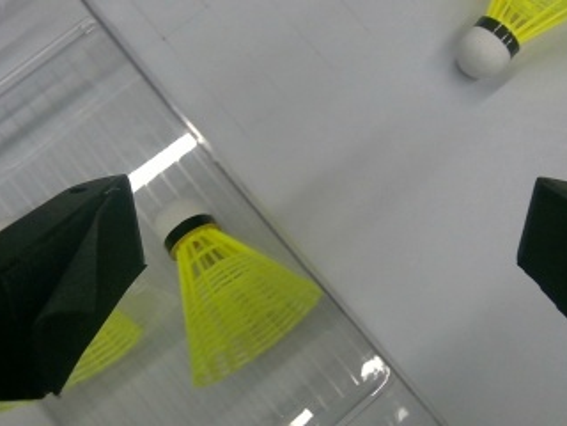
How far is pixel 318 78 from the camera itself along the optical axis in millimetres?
209

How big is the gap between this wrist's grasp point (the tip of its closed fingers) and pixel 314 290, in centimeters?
8.2

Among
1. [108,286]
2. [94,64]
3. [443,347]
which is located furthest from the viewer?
[94,64]

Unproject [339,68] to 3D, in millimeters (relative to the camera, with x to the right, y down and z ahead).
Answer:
(31, -79, 209)

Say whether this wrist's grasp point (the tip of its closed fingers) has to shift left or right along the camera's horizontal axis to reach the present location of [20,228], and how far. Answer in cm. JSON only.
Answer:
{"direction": "left", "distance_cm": 5.9}

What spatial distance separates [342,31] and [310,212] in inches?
4.02

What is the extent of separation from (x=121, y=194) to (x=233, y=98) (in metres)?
0.139

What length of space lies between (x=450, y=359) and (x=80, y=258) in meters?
0.187

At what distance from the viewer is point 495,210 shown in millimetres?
199

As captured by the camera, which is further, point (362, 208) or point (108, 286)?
point (362, 208)

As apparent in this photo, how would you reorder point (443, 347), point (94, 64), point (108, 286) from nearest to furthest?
1. point (108, 286)
2. point (443, 347)
3. point (94, 64)

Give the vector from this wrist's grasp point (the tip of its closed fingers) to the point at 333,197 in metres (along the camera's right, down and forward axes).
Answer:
(0.014, -0.003, 0.097)

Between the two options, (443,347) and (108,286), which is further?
(443,347)

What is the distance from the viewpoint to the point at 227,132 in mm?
209

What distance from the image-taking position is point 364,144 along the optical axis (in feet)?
0.673

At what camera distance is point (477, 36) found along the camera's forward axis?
18.3 centimetres

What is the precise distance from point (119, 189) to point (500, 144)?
0.196m

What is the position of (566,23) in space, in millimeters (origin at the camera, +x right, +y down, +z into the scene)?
(161, -108, 205)

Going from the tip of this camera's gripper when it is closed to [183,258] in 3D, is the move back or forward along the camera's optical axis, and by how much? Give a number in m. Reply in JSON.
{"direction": "forward", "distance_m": 0.067}

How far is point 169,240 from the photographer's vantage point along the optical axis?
177 mm

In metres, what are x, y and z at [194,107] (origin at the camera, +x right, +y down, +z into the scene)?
(-0.048, -0.057, 0.211)

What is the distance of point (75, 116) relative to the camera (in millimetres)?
214

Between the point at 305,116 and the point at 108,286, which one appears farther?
the point at 305,116

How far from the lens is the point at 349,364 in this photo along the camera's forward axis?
196 millimetres

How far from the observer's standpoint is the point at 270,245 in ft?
0.667

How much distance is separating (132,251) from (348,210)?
136 mm

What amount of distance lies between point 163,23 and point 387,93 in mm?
128
